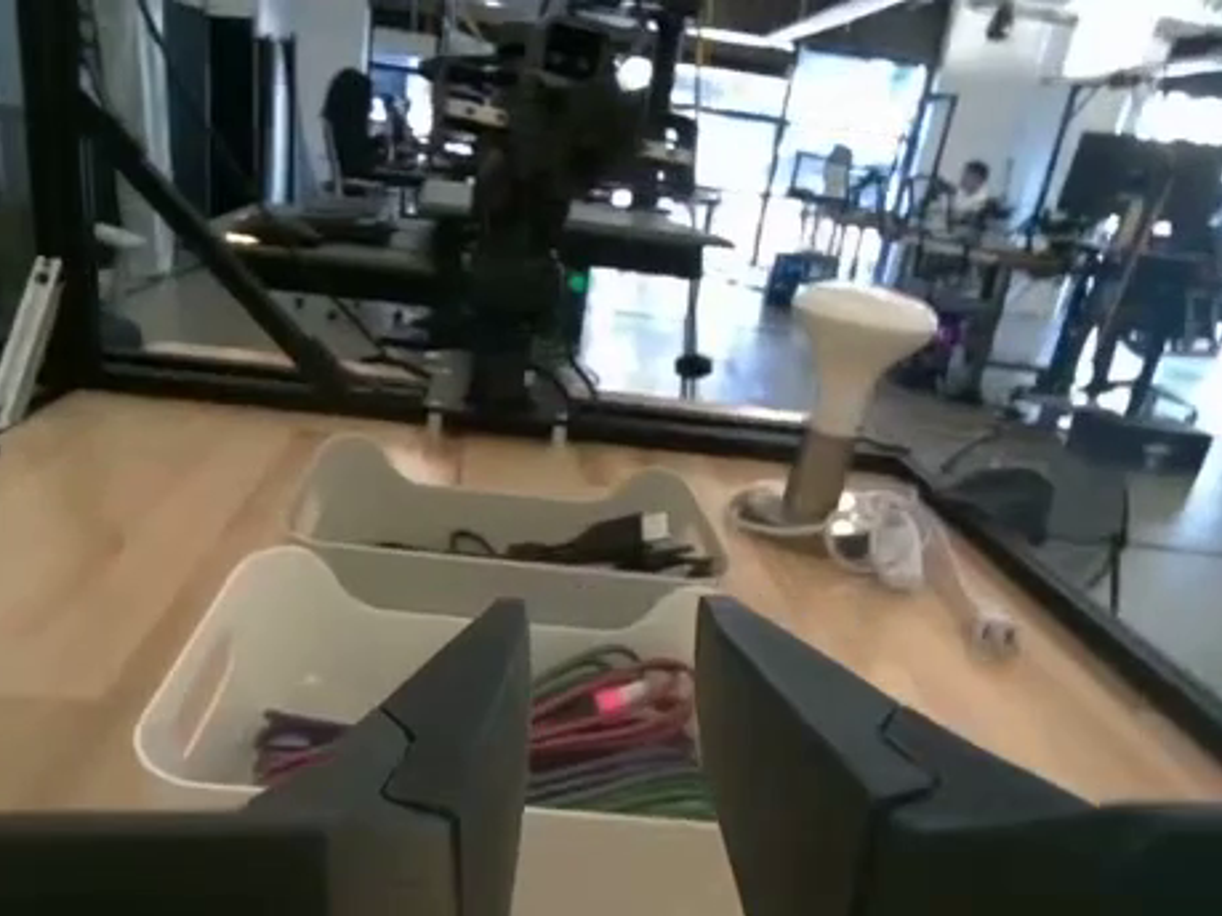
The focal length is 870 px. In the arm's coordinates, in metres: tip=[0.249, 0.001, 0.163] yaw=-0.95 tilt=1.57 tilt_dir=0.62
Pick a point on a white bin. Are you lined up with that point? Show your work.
White bin: pixel (626, 882)
Going straight down, the gripper lands: below the picture
Offset right in the picture ≈ 0.031 m
Offset up in the picture ≈ 0.085 m
Picture right, in the arm's axes = (cos(yaw), sin(yaw)) = (cos(-0.95), sin(-0.95)) = (0.582, -0.813)
Picture up, in the arm's axes = (-sin(yaw), cos(yaw)) = (0.813, 0.582)
Move = offset right × picture right + offset up × picture up = 0.031 × (0.582, -0.813) + 0.085 × (0.813, 0.582) = (0.087, 0.024) m
Target = tip + move = (0.249, 0.001) + (0.087, 0.024) = (0.336, 0.025) m
Length of the move = √(0.087² + 0.024²) = 0.090 m
Lined up (within 0.02 m)? 0.090 ≥ 0.02, so no
